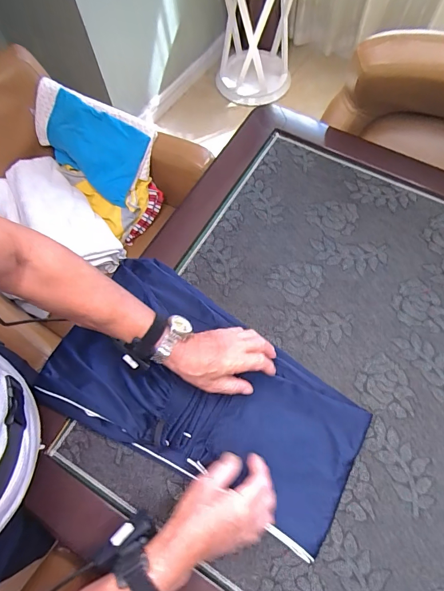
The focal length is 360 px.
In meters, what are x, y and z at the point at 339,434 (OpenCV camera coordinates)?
(0.183, 0.216, 0.564)

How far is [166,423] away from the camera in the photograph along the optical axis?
548 mm

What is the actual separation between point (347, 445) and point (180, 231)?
0.77 metres

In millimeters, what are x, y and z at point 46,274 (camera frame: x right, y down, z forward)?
(-207, -25, 425)

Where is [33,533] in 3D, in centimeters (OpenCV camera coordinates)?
(-30.7, 38.8, 58.9)

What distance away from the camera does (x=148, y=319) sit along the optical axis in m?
0.50

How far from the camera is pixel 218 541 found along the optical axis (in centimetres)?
40.6

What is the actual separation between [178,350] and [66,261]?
187mm

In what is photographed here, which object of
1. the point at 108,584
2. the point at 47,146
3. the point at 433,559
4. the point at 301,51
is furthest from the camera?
the point at 301,51

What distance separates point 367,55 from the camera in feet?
2.35

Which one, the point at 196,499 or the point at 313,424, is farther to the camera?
the point at 313,424

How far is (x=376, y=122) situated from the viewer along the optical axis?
107.3 centimetres

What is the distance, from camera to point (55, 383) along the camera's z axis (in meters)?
0.58

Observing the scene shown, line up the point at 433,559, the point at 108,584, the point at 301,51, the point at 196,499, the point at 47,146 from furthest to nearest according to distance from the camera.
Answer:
1. the point at 301,51
2. the point at 47,146
3. the point at 433,559
4. the point at 196,499
5. the point at 108,584

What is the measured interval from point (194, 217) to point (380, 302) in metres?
0.61

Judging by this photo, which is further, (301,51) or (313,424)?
(301,51)

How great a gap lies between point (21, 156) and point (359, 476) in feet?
3.54

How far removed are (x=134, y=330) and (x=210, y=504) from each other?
229 millimetres

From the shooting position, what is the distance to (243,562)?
1.695 feet

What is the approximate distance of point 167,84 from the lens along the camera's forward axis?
178.3 centimetres

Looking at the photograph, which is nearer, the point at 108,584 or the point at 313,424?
the point at 108,584

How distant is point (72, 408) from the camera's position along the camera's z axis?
56.7 centimetres

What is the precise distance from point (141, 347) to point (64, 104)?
720mm
